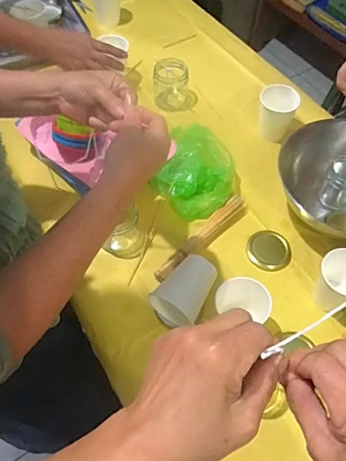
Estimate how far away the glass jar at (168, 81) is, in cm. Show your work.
Edge pixels: (170, 57), (170, 111)
True size ~ 10.4 cm
Size in the image = 111 - 57 = 54 px
Focal length ~ 420 px
Distance from the camera = focal length * true size / size in the image = 420 * 10.4 / 54 = 80.9 cm
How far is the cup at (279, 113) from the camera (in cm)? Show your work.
Edge pixels: (278, 83), (278, 142)
True size ~ 10.9 cm
Size in the image = 142 - 83 = 59 px
Distance from the camera = focal length * true size / size in the image = 420 * 10.9 / 59 = 77.6 cm
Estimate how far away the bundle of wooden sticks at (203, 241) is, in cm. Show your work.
Edge pixels: (156, 279), (244, 200)
True size ~ 18.9 cm
Size in the image = sqrt((244 - 156)**2 + (279 - 200)**2) = 118 px
Distance from the camera = focal length * true size / size in the image = 420 * 18.9 / 118 = 67.3 cm
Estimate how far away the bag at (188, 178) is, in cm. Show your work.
Edge pixels: (170, 131), (230, 196)
True size ~ 15.4 cm
Size in the image = sqrt((230 - 170)**2 + (196 - 131)**2) = 88 px
Distance from the camera = focal length * true size / size in the image = 420 * 15.4 / 88 = 73.5 cm
